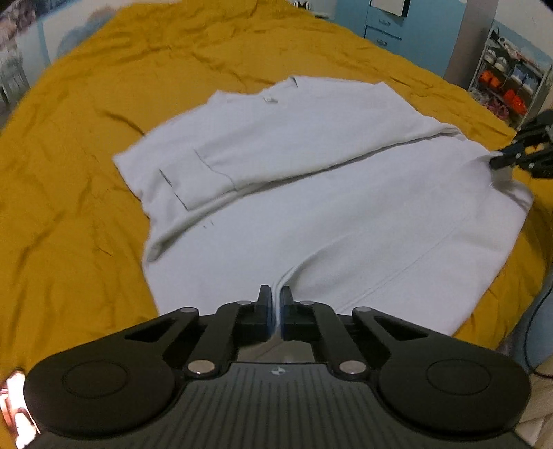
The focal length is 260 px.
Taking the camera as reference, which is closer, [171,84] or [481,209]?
[481,209]

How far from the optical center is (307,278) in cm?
16.9

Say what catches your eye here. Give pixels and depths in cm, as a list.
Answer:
- white shirt [311, 193]: 22.5 cm

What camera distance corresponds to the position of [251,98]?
38.5 centimetres

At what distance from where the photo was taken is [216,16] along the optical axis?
3.008ft

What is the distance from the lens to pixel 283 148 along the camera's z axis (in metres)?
0.267

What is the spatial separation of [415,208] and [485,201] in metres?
0.102

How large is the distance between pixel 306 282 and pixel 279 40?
791 mm

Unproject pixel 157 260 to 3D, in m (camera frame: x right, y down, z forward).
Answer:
(-0.097, 0.026, 0.193)

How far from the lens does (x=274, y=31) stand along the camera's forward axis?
2.439ft

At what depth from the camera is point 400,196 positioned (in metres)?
0.219

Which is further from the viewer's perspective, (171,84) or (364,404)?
(171,84)

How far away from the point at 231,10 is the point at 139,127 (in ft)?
3.620

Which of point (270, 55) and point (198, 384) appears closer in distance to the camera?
point (198, 384)

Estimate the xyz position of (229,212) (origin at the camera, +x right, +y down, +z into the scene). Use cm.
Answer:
(-4.0, -1.4, 21.6)

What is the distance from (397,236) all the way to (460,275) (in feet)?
0.215

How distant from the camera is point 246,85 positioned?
44.6 centimetres

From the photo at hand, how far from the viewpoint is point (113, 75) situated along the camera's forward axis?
59.1cm
